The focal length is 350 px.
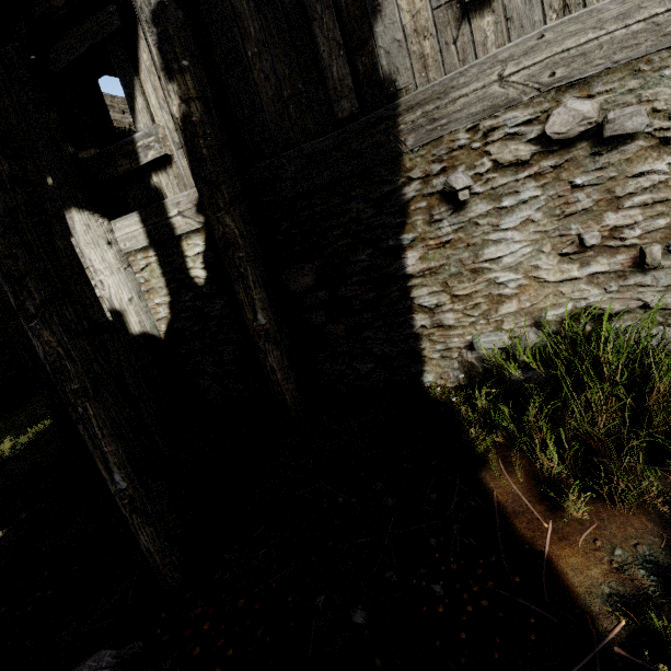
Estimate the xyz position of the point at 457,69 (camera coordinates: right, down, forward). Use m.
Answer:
(0.99, -2.17, 2.87)

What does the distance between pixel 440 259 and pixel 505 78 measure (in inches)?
58.3

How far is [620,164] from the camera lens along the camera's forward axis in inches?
107

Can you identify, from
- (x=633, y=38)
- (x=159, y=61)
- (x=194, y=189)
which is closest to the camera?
(x=633, y=38)

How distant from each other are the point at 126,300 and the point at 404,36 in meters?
4.29

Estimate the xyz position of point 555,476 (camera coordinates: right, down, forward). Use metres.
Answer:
(1.47, 0.94, 2.31)

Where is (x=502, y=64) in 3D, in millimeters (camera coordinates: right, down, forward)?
(1304, -2111, 2733)

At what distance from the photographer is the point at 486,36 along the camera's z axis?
8.99ft

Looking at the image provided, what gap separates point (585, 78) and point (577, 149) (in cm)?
48

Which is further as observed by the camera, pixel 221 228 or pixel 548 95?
pixel 221 228

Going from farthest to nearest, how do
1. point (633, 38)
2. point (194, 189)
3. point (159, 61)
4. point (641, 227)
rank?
1. point (194, 189)
2. point (159, 61)
3. point (641, 227)
4. point (633, 38)

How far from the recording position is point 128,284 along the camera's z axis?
4.70 metres

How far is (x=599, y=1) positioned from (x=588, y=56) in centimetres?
33

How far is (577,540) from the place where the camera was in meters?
2.05

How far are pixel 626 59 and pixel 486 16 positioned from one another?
1.05 metres

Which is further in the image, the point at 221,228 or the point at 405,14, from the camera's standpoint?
the point at 221,228

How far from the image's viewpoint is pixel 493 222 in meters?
3.19

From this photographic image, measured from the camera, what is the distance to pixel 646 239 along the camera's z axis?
2.81 metres

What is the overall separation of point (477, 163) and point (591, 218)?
105 cm

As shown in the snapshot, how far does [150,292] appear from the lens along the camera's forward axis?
481 cm

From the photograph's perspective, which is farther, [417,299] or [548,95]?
[417,299]

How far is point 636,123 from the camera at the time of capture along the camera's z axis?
8.35ft

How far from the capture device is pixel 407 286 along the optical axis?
3630 mm
